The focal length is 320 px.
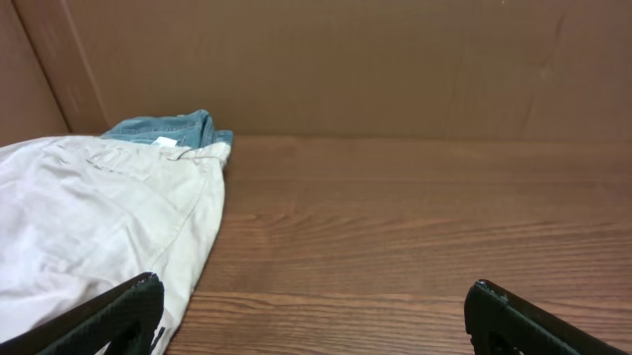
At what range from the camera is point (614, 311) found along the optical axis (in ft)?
0.94

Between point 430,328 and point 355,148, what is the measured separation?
37.0 cm

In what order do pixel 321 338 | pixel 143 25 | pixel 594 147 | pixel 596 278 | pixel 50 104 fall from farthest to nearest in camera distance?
pixel 50 104
pixel 594 147
pixel 143 25
pixel 596 278
pixel 321 338

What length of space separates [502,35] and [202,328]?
0.60 m

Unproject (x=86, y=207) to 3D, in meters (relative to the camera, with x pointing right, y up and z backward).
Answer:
(-0.255, -0.032, -0.350)

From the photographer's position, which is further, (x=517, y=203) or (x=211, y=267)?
(x=517, y=203)

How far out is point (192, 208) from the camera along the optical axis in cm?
38.0

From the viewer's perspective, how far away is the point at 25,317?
233 millimetres

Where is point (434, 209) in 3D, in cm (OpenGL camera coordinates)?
(15.4, -4.1, -42.3)

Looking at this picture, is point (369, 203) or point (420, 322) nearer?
point (420, 322)

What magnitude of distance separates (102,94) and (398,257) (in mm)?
636

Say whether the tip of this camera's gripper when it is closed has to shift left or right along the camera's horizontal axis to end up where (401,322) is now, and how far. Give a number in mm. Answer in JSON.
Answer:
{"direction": "right", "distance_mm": 73}

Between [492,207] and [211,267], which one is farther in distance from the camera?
[492,207]

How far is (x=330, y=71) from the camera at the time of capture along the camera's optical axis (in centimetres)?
57.3

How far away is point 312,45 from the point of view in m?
0.55

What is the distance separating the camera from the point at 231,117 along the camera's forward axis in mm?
629

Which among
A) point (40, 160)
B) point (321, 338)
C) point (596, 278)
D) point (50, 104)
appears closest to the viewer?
point (321, 338)

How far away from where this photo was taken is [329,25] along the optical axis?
0.53m

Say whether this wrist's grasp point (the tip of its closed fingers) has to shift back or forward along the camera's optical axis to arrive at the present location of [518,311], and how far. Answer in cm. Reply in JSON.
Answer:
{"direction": "back", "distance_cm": 2.3}

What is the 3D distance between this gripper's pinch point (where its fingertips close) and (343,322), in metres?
0.20

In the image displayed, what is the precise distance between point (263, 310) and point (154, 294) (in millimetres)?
214

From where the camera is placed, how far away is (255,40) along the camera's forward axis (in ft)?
1.82

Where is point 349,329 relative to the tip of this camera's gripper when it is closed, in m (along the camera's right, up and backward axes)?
(0.028, -0.095, -0.175)

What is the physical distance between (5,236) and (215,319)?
223mm

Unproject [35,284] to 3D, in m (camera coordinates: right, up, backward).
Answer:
(-0.225, -0.085, -0.253)

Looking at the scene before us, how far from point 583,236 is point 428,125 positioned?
12.14 inches

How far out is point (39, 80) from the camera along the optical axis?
0.61 metres
